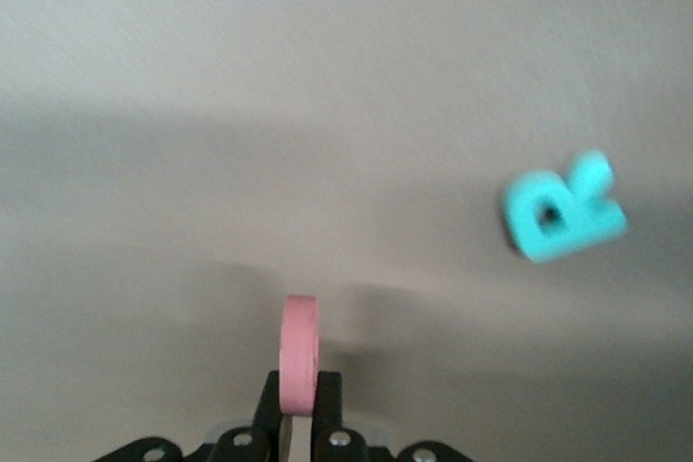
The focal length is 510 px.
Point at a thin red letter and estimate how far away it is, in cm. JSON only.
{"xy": [299, 355], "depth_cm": 13.5}
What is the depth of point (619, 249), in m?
0.17
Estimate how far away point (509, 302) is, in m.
0.17
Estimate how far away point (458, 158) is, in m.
0.17
